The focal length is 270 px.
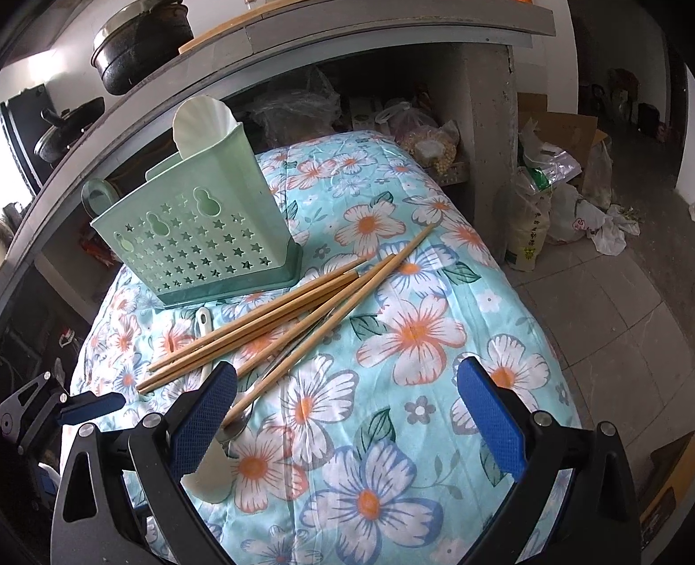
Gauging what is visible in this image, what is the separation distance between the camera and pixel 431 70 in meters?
0.542

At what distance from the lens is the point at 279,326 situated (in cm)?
22.1

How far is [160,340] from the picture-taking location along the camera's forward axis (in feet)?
0.783

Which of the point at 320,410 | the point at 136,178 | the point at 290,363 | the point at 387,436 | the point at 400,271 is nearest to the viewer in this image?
the point at 387,436

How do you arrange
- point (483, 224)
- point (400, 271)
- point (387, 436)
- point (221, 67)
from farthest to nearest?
point (483, 224), point (221, 67), point (400, 271), point (387, 436)

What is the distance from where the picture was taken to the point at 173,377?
0.669 feet

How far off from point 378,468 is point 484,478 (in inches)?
2.43

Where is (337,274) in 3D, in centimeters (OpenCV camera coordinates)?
(-0.9, -0.7, 23.4)

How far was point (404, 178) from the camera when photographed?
310mm

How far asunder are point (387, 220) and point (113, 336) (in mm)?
376

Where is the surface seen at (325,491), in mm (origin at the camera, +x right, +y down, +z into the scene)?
(-13, 121, 124)

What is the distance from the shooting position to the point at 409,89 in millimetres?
735

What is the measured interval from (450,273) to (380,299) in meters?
0.059

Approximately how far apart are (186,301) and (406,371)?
0.814 feet

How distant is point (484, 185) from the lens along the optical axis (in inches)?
23.64

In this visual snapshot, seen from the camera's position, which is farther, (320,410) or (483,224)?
(483,224)

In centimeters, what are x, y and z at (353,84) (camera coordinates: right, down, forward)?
(2.1, -68.4, 76.2)

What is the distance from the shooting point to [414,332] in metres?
0.185

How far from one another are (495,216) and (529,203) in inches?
4.67

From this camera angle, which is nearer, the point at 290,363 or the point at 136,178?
the point at 290,363

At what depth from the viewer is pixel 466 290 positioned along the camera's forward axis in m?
0.192

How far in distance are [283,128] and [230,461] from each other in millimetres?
678

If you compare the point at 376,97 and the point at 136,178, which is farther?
the point at 136,178
